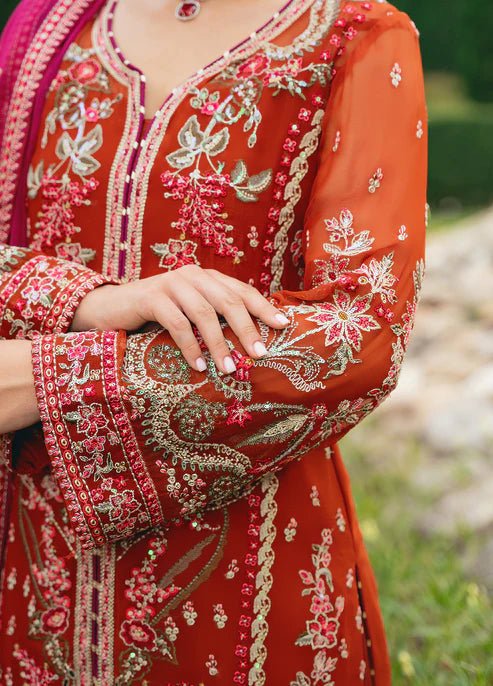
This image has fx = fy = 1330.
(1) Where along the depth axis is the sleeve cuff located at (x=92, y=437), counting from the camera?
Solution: 107.5 centimeters
